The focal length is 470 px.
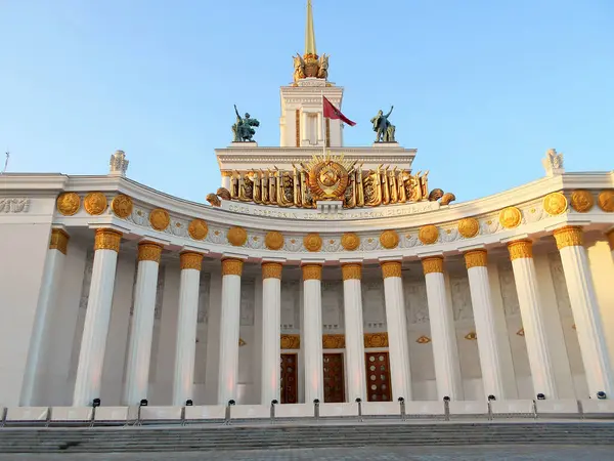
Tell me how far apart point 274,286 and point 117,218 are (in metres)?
6.83

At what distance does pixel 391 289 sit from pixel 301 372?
218 inches

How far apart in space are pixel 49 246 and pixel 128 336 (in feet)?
15.5

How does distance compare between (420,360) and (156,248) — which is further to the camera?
(420,360)

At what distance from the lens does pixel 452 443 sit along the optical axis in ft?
37.0

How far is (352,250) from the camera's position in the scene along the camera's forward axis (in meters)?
20.8

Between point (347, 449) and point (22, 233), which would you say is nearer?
point (347, 449)

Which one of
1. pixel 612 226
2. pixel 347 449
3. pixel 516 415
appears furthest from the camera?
pixel 612 226

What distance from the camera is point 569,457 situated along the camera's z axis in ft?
29.5

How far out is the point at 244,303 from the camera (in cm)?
2175

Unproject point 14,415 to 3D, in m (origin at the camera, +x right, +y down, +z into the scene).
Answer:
(-8.09, 5.11, 13.04)

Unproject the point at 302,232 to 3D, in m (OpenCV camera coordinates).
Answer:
(-0.20, 0.07, 20.91)

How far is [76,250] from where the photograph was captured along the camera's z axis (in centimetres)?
1784

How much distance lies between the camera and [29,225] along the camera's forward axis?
16250mm

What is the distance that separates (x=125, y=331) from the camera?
1858 cm

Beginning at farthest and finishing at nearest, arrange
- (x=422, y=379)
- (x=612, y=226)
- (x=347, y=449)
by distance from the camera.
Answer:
(x=422, y=379)
(x=612, y=226)
(x=347, y=449)

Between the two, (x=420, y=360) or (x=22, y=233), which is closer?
(x=22, y=233)

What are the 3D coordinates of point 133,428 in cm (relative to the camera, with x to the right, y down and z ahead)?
(-423, 482, 1148)

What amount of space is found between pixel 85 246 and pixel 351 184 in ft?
39.1

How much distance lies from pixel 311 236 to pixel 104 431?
38.9 feet

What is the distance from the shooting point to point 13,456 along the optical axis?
9.84 m

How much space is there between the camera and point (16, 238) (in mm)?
16062

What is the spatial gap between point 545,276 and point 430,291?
16.3 feet
